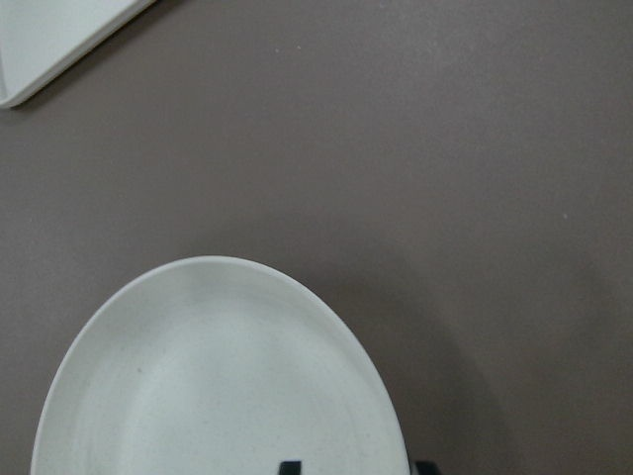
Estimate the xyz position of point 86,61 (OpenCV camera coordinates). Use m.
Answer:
(-0.173, -0.130, 0.341)

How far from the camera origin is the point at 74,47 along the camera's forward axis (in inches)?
12.94

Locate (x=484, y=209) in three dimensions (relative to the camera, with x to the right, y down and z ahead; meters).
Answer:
(0.077, -0.012, 0.211)

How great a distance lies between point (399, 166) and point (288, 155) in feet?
0.21

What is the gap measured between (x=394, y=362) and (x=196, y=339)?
0.346ft

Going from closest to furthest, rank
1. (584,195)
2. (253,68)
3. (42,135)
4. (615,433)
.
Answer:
(615,433)
(584,195)
(253,68)
(42,135)

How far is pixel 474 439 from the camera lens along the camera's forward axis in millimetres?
191

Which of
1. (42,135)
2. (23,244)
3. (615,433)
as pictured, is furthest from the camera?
(42,135)

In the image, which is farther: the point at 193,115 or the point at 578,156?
the point at 193,115

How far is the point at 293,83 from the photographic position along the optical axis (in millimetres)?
267

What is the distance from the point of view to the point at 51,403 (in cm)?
23.9

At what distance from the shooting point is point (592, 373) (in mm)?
181

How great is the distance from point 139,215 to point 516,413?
0.23 meters

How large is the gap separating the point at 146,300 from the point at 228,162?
0.09m

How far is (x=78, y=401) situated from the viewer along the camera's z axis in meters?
0.24

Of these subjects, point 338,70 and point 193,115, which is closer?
point 338,70

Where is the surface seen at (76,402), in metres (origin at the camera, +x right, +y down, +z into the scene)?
(-0.128, 0.088, 0.242)

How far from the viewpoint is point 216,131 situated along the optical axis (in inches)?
11.03

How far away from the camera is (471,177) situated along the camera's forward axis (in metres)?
0.22

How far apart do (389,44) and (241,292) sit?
0.16 metres

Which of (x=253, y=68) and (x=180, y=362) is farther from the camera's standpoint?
(x=253, y=68)

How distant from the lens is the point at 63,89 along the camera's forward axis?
34.3 cm

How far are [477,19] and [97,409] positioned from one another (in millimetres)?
286
